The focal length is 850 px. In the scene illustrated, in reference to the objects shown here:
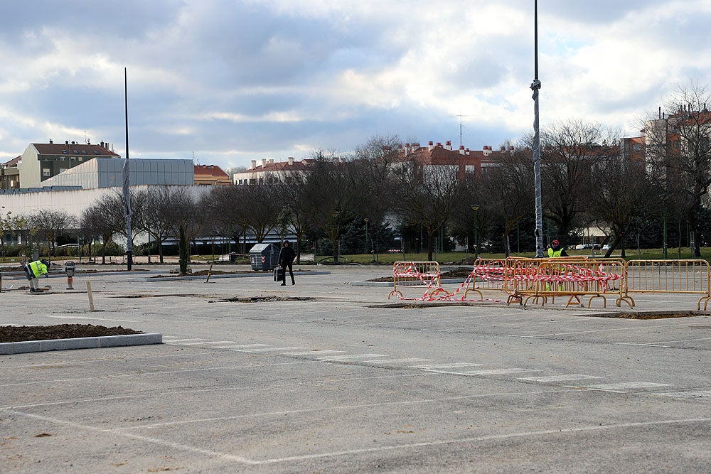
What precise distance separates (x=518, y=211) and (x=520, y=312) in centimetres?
4024

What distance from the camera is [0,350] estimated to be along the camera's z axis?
11.6 meters

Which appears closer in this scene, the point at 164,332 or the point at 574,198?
the point at 164,332

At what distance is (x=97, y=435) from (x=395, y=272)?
17.6 m

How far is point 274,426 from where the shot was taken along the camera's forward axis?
6.69 meters

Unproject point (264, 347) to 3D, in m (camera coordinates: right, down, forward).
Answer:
(-1.29, 1.56, 12.13)

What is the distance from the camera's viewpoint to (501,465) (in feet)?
17.9

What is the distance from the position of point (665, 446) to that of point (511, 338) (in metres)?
7.09

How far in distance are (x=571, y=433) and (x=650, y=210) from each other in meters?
46.7

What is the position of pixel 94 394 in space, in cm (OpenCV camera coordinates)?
(-254, 153, 830)

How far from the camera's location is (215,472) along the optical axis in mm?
5340

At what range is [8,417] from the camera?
23.8 feet

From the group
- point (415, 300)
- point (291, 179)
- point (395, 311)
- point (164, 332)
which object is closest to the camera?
point (164, 332)

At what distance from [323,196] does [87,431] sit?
53.5m

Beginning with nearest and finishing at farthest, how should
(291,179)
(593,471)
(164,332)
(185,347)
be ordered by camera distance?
(593,471), (185,347), (164,332), (291,179)

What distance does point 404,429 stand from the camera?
21.4 feet

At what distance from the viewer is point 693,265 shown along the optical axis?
698 inches

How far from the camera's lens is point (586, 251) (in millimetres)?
73000

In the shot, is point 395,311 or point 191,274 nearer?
point 395,311

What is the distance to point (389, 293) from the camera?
2320 cm

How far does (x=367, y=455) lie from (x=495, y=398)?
242cm

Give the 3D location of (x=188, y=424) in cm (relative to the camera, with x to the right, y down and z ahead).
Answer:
(-133, 150, 682)

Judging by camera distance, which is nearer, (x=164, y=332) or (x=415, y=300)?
(x=164, y=332)
